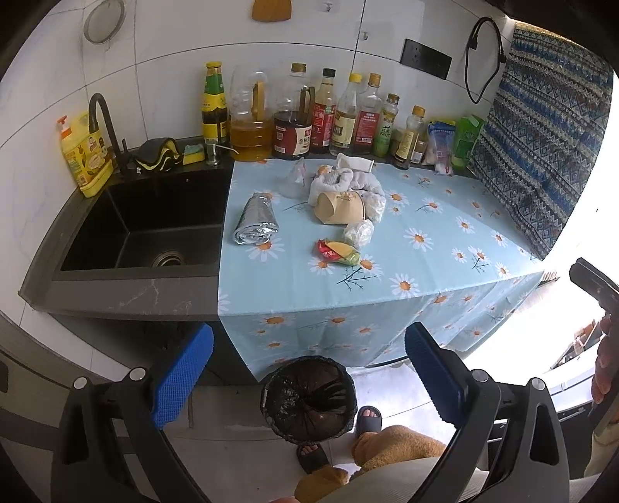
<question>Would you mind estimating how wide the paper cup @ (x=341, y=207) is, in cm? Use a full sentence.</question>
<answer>The real-world width of the paper cup @ (x=341, y=207) is close to 5.9 centimeters.</answer>
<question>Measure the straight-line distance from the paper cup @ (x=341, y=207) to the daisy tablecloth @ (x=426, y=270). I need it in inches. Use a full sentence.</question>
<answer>The 3D distance between the paper cup @ (x=341, y=207) and the daisy tablecloth @ (x=426, y=270) comes to 7.7 inches.</answer>
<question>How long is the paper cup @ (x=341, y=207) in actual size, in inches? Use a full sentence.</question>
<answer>The overall length of the paper cup @ (x=341, y=207) works out to 3.7 inches.</answer>
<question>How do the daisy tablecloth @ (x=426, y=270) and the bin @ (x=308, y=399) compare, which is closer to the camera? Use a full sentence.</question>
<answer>Of the daisy tablecloth @ (x=426, y=270) and the bin @ (x=308, y=399), nearest the camera position is the daisy tablecloth.</answer>
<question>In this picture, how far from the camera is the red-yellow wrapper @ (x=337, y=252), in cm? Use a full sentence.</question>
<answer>The distance from the camera to the red-yellow wrapper @ (x=337, y=252) is 38.0 centimeters.</answer>
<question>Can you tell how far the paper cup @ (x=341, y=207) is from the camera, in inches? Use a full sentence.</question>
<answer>Relative to the camera, the paper cup @ (x=341, y=207) sits at a depth of 16.6 inches.</answer>
